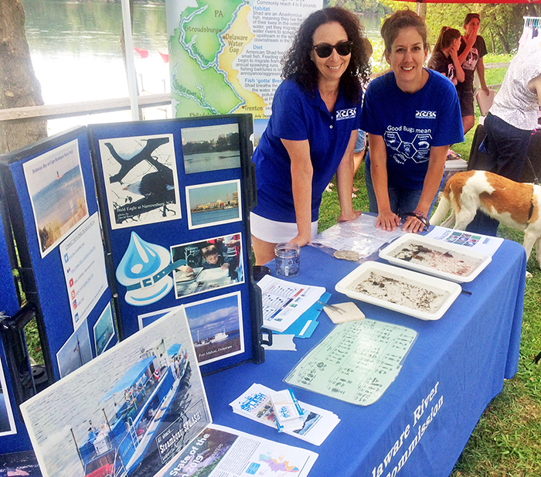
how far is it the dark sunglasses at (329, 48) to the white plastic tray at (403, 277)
It comes to 0.90 m.
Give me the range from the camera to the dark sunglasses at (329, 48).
Around 2.53 m.
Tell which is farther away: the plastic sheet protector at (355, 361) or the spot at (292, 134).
The spot at (292, 134), by depth.
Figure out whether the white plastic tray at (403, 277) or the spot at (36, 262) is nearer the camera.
Pretty sure it's the spot at (36, 262).
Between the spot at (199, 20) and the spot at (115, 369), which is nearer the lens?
The spot at (115, 369), by the look of it.
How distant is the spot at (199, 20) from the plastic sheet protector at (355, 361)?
Close to 2.14 m.
